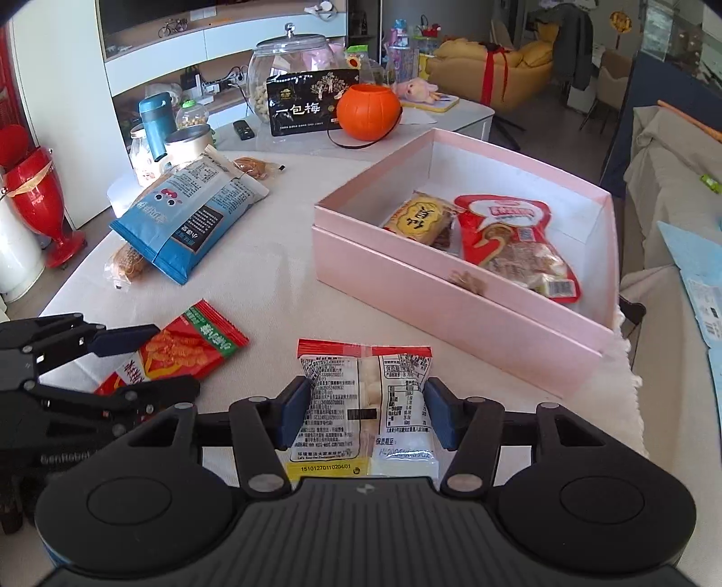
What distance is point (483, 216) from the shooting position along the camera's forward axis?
27.0cm

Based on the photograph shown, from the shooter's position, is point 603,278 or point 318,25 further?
point 318,25

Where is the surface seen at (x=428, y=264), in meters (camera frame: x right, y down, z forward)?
(0.035, -0.022, 0.182)

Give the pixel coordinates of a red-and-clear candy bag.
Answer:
(514,244)

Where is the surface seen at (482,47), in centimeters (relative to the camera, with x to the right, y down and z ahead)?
(61.5, -135.4, 131.1)

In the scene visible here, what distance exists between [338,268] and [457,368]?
10.2cm

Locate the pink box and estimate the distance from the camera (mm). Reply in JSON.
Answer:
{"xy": [455, 310], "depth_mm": 189}

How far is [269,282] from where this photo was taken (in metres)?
0.252

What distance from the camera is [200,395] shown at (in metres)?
0.187

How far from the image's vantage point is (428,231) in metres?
0.252

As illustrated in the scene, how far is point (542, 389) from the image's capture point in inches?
7.41

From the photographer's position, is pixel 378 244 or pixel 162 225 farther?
pixel 162 225

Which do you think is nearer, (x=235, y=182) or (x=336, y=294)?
(x=336, y=294)

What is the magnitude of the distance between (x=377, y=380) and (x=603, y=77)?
125.78 inches

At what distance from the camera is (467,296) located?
0.177 metres

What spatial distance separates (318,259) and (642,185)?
4.621ft

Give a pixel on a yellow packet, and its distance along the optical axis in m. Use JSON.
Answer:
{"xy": [421, 220], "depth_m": 0.258}

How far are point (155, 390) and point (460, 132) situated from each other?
3.179ft

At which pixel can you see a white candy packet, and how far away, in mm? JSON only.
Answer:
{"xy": [367, 406], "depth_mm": 122}

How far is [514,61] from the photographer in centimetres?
131.7

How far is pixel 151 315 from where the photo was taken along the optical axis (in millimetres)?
229
